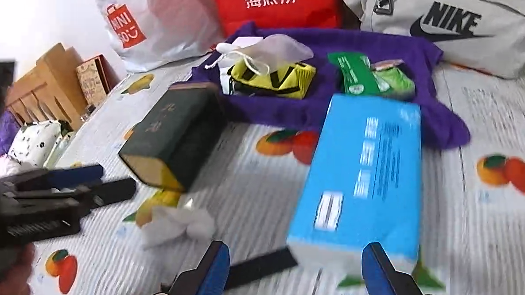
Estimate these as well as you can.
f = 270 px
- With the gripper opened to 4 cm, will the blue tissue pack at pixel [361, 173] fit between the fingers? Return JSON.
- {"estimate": false}
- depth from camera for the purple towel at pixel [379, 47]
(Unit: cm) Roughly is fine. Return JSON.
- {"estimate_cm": 38}
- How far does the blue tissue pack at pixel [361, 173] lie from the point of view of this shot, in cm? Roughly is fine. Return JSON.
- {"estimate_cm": 19}
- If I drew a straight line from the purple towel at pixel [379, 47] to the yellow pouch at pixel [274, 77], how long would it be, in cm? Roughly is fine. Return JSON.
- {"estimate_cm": 18}
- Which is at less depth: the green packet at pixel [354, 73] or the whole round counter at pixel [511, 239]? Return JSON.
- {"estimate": "whole round counter"}
